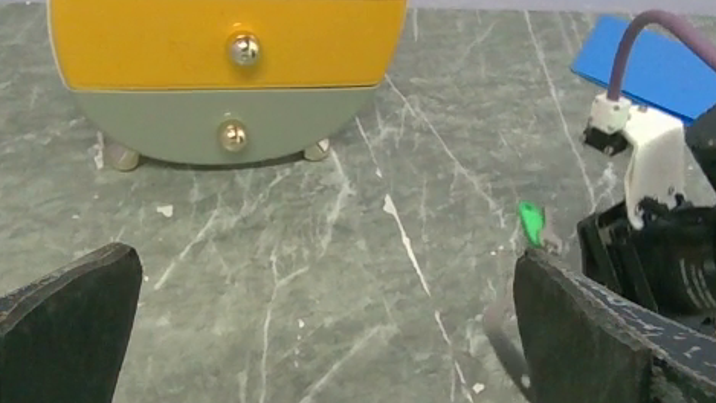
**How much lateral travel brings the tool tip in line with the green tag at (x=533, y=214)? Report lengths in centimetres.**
16.2 centimetres right or so.

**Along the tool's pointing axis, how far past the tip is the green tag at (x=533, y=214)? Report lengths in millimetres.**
256 millimetres or so.

